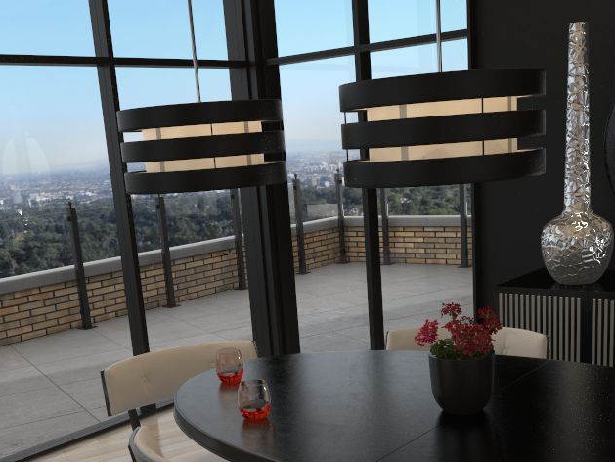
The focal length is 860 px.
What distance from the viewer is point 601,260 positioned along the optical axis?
4.16 meters

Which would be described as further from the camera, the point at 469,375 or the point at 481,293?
the point at 481,293

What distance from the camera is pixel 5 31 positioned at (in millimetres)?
4477

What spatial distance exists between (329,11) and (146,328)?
220 centimetres

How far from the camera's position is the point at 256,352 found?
3.36 metres

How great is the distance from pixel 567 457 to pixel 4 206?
3.32 m

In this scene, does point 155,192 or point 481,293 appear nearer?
point 155,192

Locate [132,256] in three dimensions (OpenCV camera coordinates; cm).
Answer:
(-101, 15, 501)

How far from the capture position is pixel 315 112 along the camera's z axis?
18.5 feet

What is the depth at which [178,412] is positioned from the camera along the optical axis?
2.60m

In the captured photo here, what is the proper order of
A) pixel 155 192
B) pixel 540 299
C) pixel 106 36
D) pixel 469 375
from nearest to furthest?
pixel 469 375
pixel 155 192
pixel 540 299
pixel 106 36

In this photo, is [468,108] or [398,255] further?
[398,255]

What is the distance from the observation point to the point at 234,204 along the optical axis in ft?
18.8

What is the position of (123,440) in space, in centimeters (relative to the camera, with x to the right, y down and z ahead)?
(-102, 116, 467)

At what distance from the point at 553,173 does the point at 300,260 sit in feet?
6.04

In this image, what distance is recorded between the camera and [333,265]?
18.7 feet

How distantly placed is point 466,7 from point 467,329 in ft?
9.60

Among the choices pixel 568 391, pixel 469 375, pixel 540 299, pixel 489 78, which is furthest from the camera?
pixel 540 299

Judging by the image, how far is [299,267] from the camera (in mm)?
5865

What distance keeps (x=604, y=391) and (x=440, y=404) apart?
1.68ft

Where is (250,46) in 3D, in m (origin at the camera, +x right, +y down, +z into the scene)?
(-0.36, -1.15, 5.73)

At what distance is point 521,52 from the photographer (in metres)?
4.76

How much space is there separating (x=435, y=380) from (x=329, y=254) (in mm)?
3334
